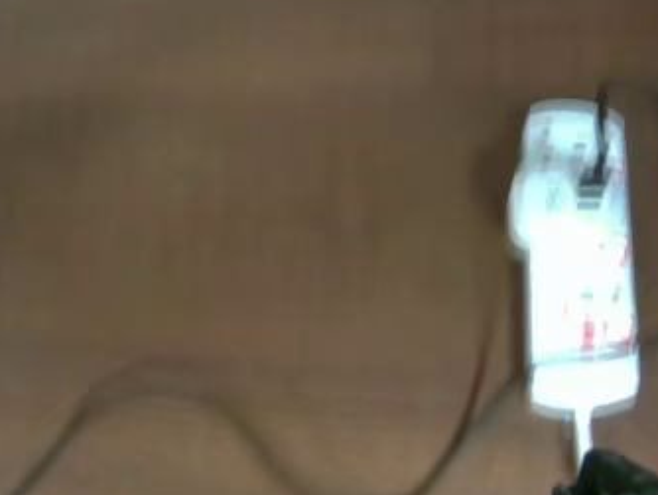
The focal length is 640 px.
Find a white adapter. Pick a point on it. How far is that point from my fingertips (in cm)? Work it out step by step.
Where the fingertips would meet: pixel (270, 475), depth: about 9.5 cm
White adapter: pixel (568, 215), depth: about 40.5 cm
Ahead = object depth - fingertip depth = 40.5 - 9.5 = 31.0 cm
Right of the fingertips: about 18.9 cm
Down from the fingertips: about -5.0 cm
Straight-line distance = sqrt(ahead^2 + right^2 + down^2) = sqrt(31.0^2 + 18.9^2 + (-5.0)^2) = 36.6 cm
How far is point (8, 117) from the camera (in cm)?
58.1
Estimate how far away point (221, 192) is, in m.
0.519
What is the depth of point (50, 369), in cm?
49.9
